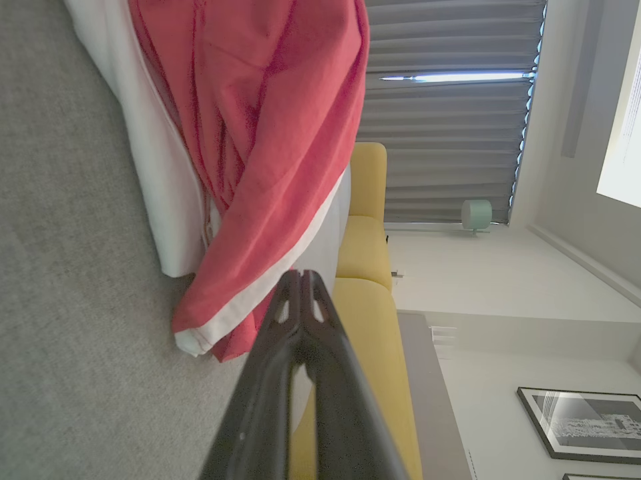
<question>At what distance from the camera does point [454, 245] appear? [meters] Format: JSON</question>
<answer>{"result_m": 3.068}</answer>
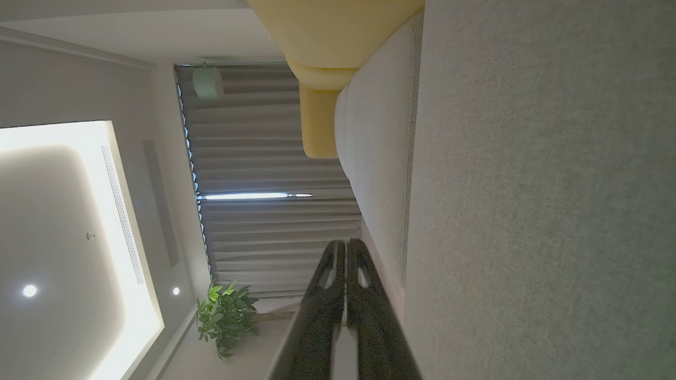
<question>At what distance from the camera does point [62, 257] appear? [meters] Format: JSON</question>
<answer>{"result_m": 2.191}</answer>
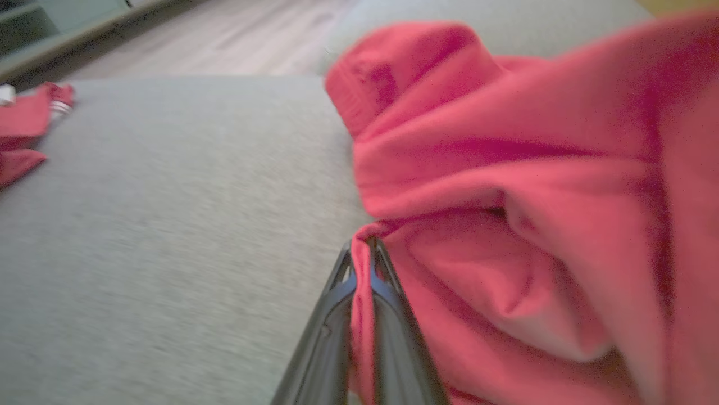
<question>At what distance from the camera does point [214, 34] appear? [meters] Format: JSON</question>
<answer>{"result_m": 1.597}</answer>
